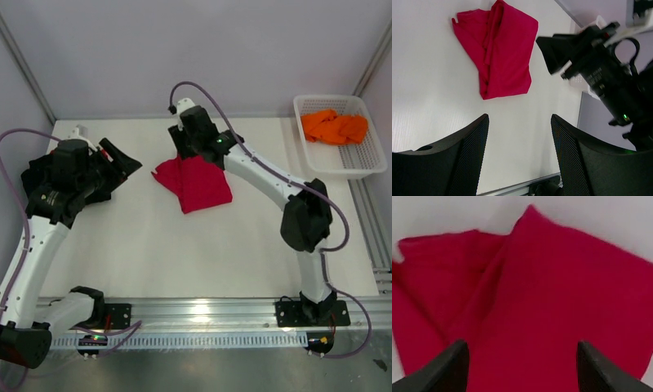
depth reading for the crimson shirt seen at (544, 289): 30.0cm
point (522, 358) distance to camera: 29.6cm
camera range to point (427, 308): 30.8cm
est. distance point (560, 355) to the crimson shirt seen at (544, 289): 5.5cm
point (468, 260) to point (427, 308) dist: 5.3cm
